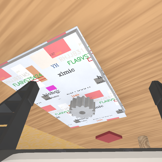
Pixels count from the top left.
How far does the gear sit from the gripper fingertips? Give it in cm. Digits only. 8.4
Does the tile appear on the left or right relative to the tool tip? right
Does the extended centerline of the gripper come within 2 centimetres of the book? no
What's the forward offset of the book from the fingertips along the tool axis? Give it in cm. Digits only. 4.4
